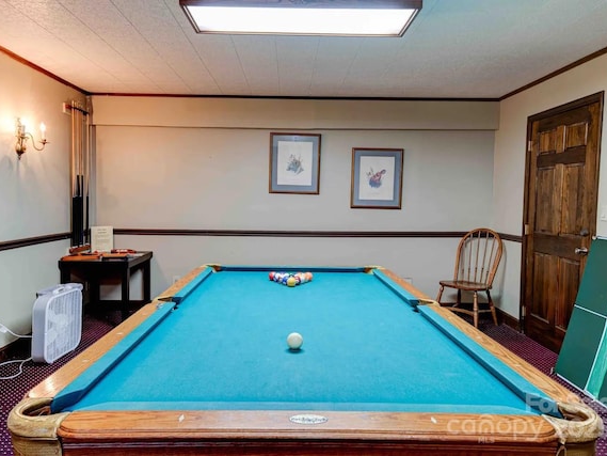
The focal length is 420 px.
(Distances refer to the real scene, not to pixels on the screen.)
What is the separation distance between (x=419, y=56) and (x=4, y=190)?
124 inches

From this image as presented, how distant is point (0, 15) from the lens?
2367mm

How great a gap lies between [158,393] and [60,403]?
23cm

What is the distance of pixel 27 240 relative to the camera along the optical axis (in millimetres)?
3250

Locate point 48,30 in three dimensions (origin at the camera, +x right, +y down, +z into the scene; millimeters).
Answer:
(-1587, -1228, 2577)

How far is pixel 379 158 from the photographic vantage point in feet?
14.3

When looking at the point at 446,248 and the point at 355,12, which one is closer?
the point at 355,12

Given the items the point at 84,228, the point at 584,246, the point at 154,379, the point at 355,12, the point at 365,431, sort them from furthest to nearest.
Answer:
the point at 84,228, the point at 584,246, the point at 355,12, the point at 154,379, the point at 365,431

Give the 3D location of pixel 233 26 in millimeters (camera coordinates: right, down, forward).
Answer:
(-358, -1024, 2123)

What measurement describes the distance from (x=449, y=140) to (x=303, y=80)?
5.64 ft

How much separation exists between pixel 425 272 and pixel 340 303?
101 inches

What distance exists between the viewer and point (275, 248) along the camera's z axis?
437 centimetres

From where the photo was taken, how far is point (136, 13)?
232cm

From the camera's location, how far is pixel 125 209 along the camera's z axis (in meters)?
4.28

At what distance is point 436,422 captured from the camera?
957mm

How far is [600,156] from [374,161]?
194 cm

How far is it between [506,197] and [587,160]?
1.15 metres

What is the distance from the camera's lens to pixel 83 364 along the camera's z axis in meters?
1.21

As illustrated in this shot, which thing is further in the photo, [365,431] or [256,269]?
[256,269]

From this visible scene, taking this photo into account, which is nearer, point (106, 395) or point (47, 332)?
point (106, 395)

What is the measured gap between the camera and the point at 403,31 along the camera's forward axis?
2160 millimetres

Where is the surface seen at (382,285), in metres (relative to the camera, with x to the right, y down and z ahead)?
(0.48, 0.35, 2.58)

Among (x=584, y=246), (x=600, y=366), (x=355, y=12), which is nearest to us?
(x=355, y=12)
